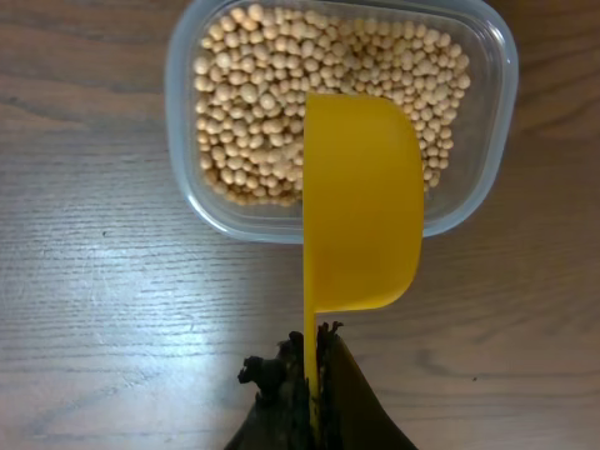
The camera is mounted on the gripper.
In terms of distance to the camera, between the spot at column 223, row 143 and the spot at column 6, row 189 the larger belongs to the spot at column 6, row 189.
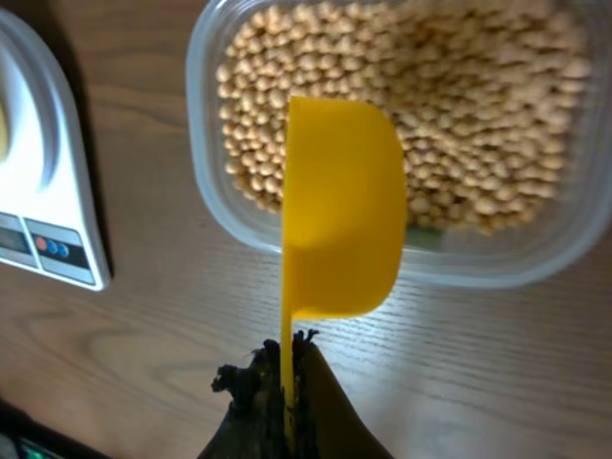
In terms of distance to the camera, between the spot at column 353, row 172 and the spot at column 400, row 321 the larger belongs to the spot at column 400, row 321.
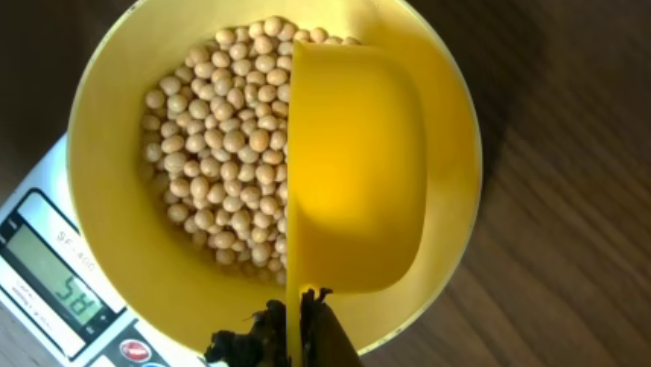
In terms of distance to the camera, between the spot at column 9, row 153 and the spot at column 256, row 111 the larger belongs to the spot at column 9, row 153.
